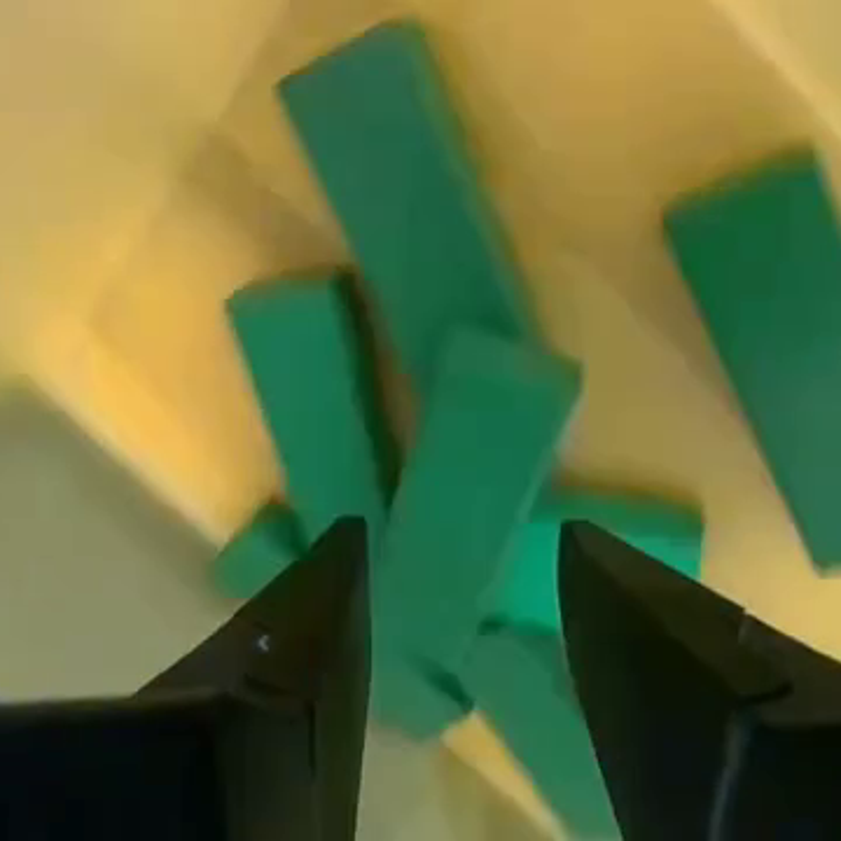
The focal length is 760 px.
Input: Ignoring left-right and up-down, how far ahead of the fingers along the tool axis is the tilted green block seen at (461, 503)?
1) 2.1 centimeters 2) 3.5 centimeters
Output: 2
